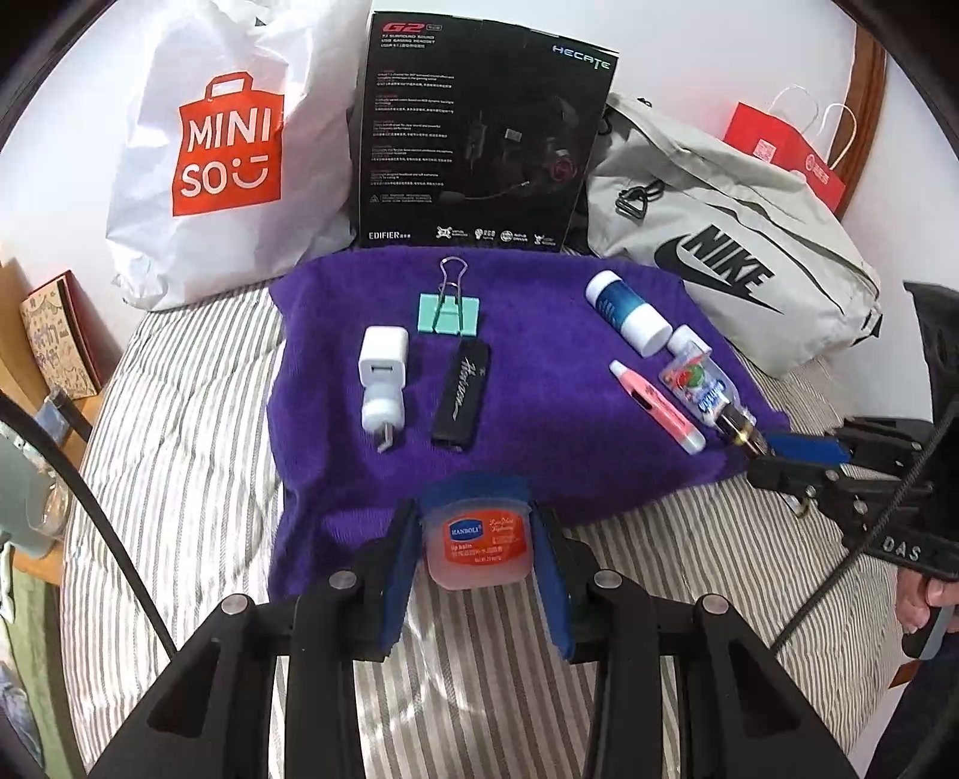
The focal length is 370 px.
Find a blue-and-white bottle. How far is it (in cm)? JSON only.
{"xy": [627, 312], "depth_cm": 26.5}
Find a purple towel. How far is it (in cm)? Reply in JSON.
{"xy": [539, 383], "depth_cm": 24.1}
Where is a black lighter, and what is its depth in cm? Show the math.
Location: (463, 395)
Edge pixels: (443, 389), (483, 398)
Apparent size = √((483 - 443)² + (398 - 389)²) = 41 px
True size ≈ 2.4 cm
Distance from the camera = focal length · true size / apparent size = 370 · 2.4 / 41 = 21.7 cm
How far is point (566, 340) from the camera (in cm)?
27.1
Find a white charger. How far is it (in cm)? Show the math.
Location: (383, 374)
Edge pixels: (364, 388), (403, 389)
Apparent size = √((403 - 364)² + (389 - 388)²) = 39 px
True size ≈ 2.2 cm
Distance from the camera = focal length · true size / apparent size = 370 · 2.2 / 39 = 20.9 cm
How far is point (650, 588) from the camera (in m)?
0.171
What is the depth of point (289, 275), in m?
0.233
